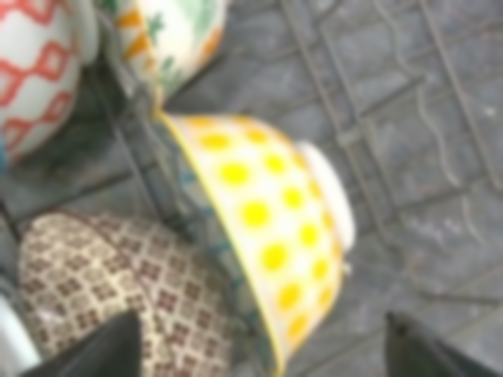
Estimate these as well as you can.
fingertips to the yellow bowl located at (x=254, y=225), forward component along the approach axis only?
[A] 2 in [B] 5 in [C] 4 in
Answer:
A
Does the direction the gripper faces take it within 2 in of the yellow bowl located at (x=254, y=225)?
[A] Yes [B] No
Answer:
A
